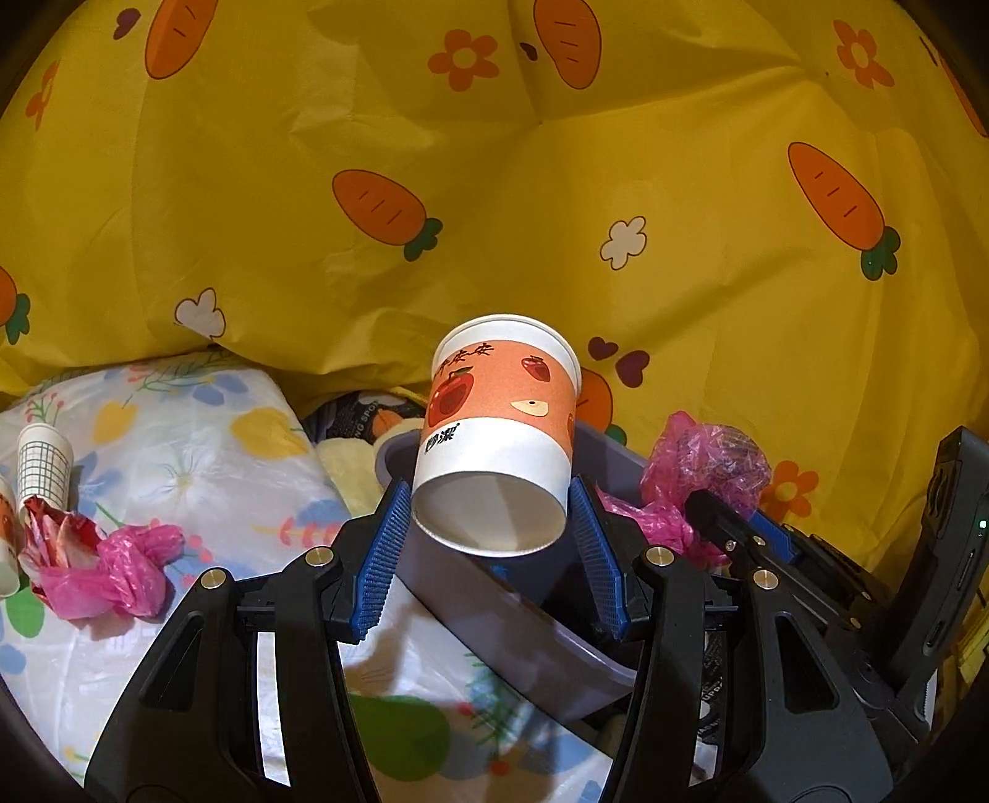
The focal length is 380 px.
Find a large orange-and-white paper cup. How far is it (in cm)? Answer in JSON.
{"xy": [496, 447], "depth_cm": 11.0}
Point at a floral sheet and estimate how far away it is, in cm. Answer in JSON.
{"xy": [193, 441], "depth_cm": 25.2}
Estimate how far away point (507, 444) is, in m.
0.11
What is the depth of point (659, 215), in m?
0.36
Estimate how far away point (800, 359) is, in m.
0.30
